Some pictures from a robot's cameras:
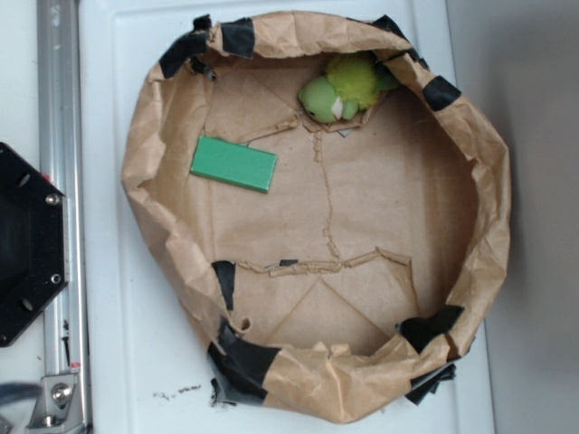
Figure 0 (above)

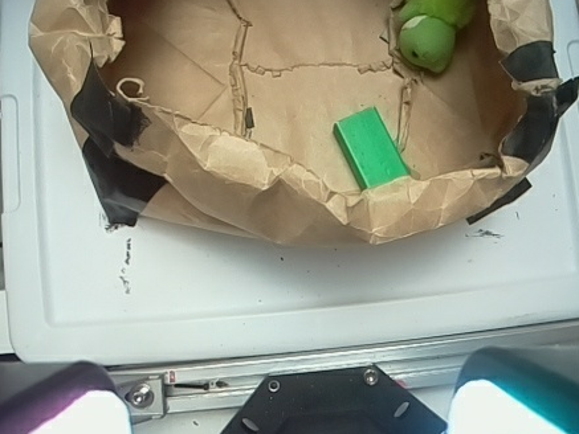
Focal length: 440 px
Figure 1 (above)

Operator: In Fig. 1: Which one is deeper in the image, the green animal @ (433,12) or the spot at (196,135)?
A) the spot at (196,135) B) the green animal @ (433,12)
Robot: B)
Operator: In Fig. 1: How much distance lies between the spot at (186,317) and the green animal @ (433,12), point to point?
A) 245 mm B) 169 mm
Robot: A)
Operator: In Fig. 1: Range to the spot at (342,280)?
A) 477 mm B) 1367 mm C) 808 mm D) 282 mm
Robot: D)
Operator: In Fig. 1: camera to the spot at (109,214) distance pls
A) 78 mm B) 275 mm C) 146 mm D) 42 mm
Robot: B)
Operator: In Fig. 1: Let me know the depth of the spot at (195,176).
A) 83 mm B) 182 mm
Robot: B)
